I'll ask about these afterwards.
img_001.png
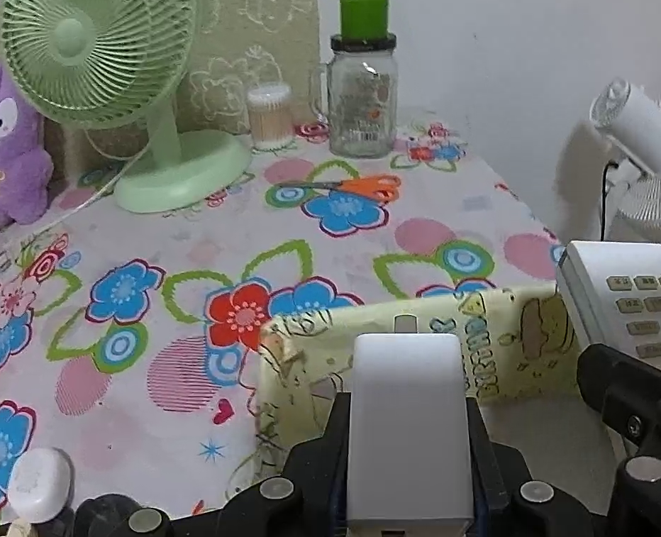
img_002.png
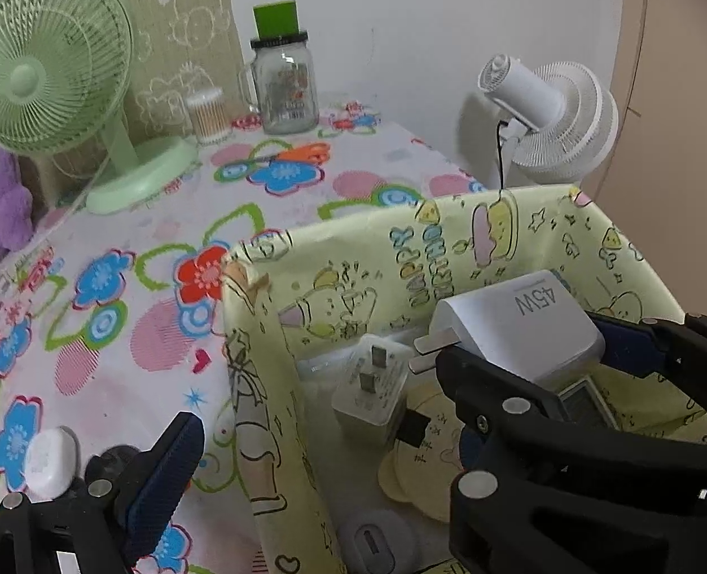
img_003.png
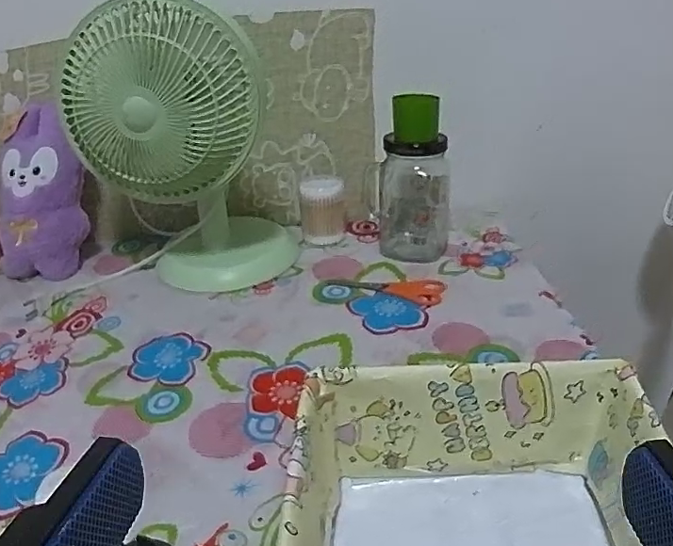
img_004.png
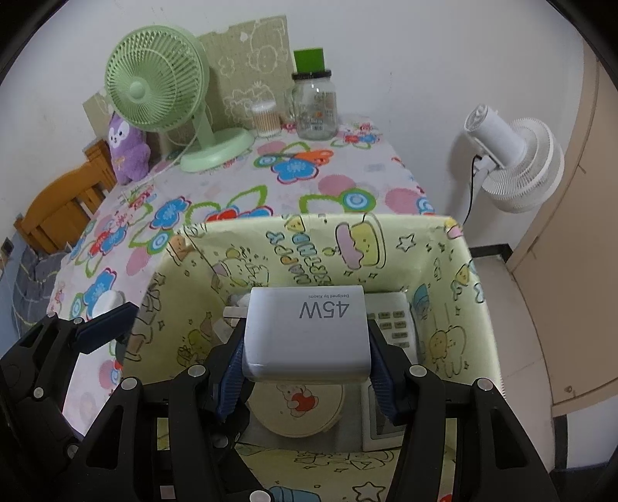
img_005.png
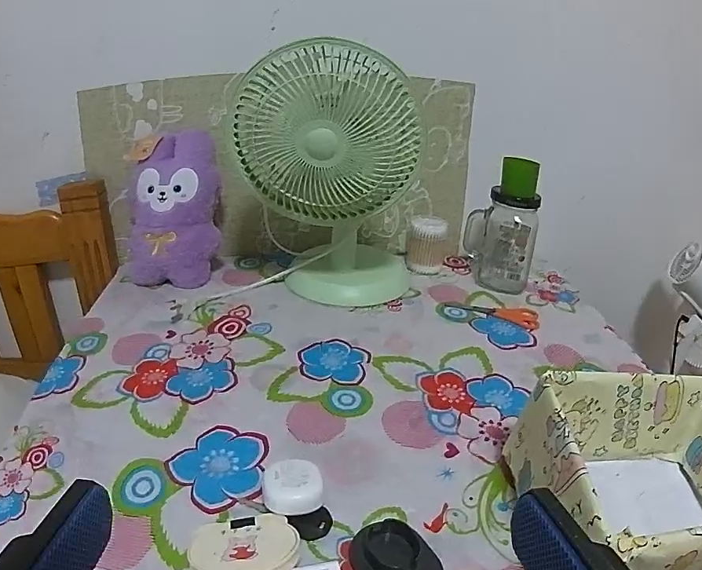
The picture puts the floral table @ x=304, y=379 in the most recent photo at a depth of 46.7 cm.
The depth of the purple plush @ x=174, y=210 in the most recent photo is 61.0 cm.
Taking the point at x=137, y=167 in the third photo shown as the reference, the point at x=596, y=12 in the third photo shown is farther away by 14.2 cm.
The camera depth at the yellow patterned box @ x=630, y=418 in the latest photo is 33.7 cm.
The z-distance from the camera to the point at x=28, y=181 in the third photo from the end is 64.2 cm.
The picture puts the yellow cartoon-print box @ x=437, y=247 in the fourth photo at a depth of 14.3 cm.
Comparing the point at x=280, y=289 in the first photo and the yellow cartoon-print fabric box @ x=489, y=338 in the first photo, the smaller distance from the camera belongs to the yellow cartoon-print fabric box @ x=489, y=338 in the first photo.
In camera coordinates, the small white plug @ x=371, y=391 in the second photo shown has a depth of 14.1 cm.
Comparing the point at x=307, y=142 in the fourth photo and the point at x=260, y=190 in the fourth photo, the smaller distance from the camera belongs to the point at x=260, y=190 in the fourth photo.
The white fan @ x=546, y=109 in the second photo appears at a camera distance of 51.0 cm.
